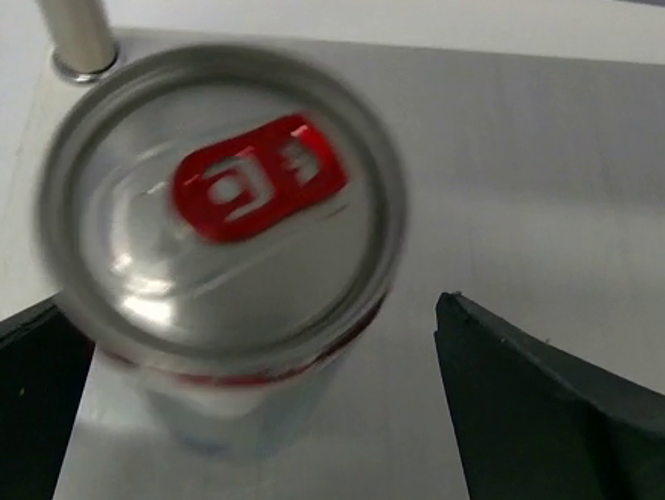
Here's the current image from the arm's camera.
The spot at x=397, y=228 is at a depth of 7.9 centimetres.
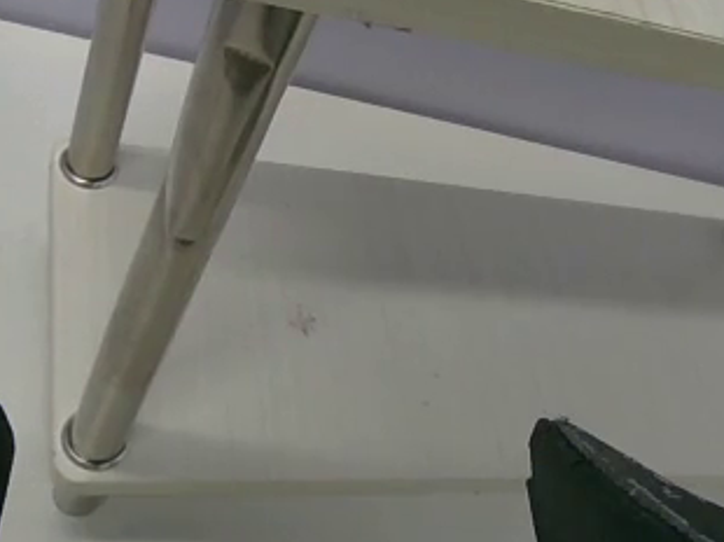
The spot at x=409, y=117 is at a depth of 70.5 centimetres.
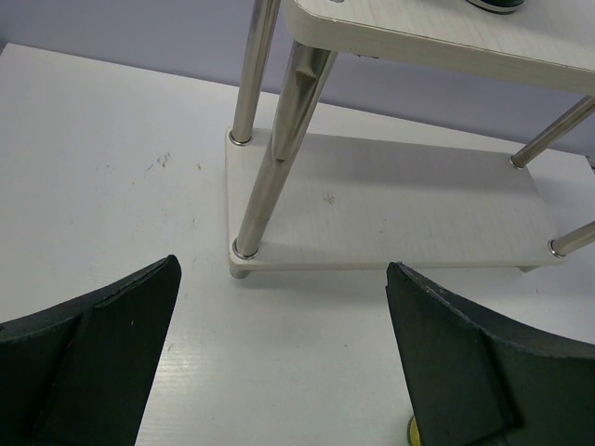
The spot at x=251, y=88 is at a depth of 39.9 centimetres.
